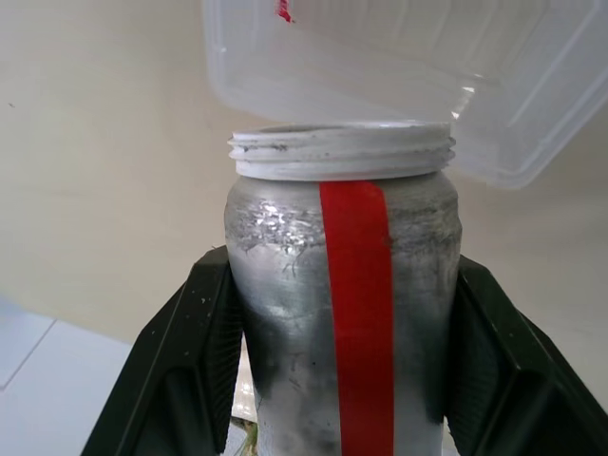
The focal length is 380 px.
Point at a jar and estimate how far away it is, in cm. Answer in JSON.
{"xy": [342, 314], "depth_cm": 6.2}
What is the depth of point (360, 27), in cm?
15.1
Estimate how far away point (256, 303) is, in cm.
7.1
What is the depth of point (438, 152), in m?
0.064
